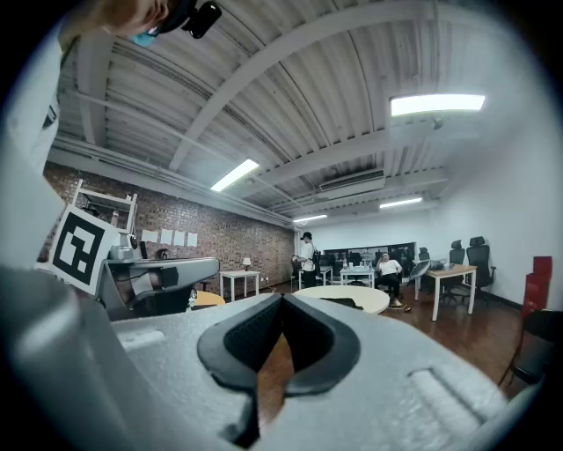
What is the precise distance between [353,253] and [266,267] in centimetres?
326.2

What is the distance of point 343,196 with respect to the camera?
335.9cm

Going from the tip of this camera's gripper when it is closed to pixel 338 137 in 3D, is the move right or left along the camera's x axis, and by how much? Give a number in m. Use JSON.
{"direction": "right", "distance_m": 0.878}

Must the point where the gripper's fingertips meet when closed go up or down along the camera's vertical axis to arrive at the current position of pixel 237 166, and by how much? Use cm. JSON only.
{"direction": "up", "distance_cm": 88.5}

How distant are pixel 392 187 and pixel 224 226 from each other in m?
4.412

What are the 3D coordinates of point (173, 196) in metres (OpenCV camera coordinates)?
(-2.365, -0.669, 2.328)

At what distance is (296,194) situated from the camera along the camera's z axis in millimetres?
3849

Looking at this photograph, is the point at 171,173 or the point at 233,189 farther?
the point at 233,189

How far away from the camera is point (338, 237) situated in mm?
5121

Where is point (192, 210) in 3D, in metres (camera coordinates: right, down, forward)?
(-2.092, -0.410, 2.657)

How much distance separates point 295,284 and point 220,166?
14.885ft

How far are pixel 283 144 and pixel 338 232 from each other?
13.419ft

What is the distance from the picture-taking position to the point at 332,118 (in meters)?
1.498

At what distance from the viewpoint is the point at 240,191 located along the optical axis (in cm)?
322.5

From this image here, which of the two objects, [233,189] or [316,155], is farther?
[233,189]

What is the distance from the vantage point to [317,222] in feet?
17.215

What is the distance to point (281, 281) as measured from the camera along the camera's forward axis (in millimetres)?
4978

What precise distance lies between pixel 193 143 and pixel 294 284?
5.040 m

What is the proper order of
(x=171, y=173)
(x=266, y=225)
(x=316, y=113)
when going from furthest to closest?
(x=266, y=225)
(x=171, y=173)
(x=316, y=113)

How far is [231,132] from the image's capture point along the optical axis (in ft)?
5.580

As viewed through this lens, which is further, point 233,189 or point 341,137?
point 233,189

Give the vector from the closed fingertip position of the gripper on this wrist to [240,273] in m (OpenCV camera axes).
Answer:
(-1.071, 1.061, 2.986)

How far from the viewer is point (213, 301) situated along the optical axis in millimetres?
1101

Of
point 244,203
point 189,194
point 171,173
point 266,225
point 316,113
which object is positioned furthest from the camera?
point 266,225

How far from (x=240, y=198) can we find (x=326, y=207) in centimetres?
328.6

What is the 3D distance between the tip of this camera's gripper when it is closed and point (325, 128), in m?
2.287

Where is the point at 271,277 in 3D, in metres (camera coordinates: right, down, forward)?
(-0.466, 1.768, 4.557)
